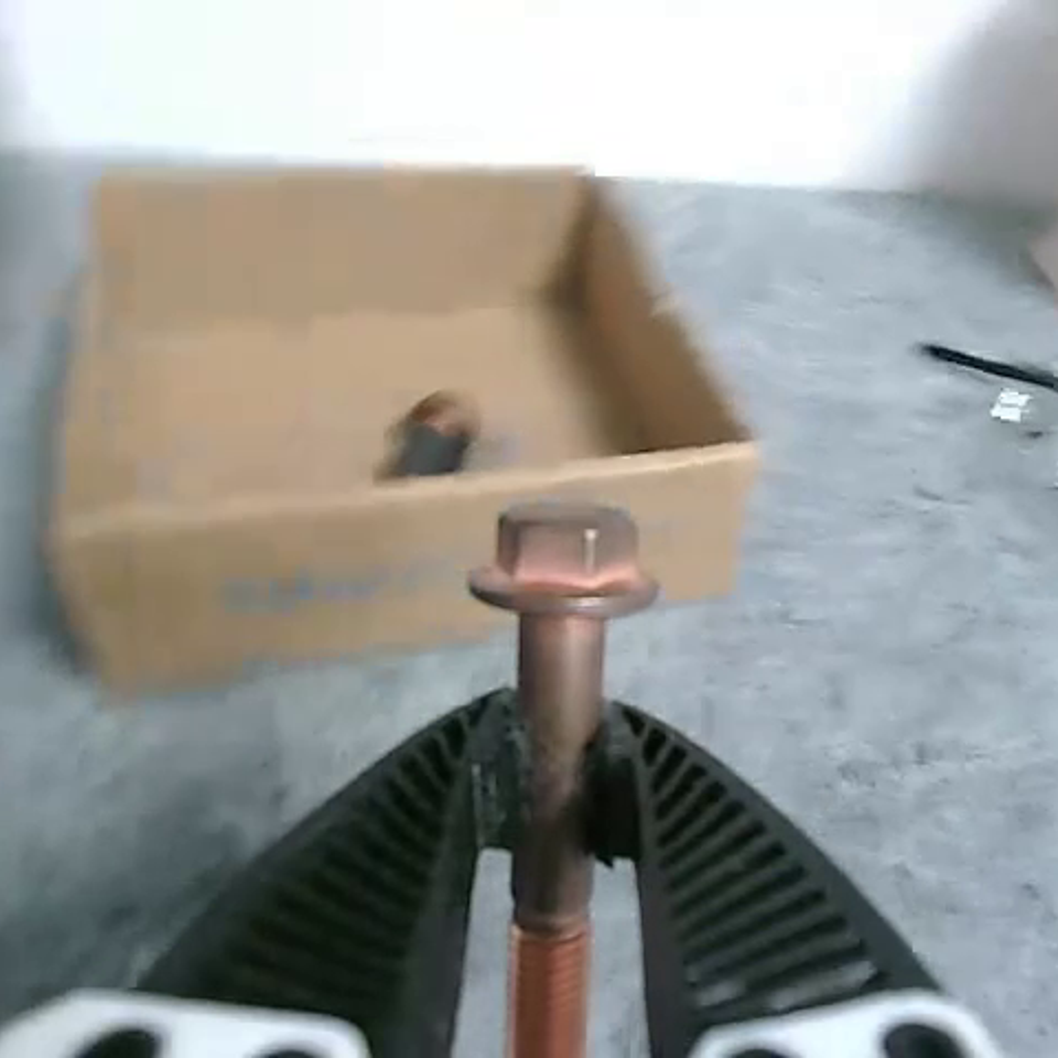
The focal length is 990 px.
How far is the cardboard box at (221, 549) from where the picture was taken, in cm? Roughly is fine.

The camera is 20 cm from the cardboard box at (221, 549).

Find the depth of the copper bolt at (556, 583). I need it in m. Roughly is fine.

Close to 0.11 m.

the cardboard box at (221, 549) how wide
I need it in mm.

Best guess: 153 mm.

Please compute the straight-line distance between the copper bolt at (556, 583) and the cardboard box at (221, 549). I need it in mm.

Best guess: 118 mm.

